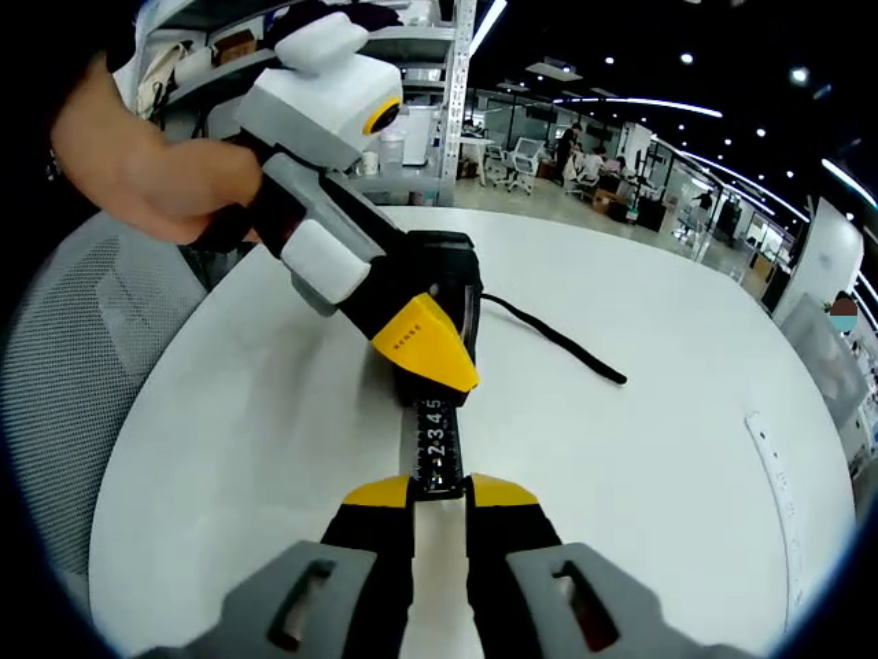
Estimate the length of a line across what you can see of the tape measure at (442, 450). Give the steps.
Real span ≈ 2.1 cm
Endpoints: (416, 450), (460, 450)
Apparent span = 460 − 416 = 44 px
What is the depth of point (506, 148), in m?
3.96
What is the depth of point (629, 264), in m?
0.39
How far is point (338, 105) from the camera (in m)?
0.08
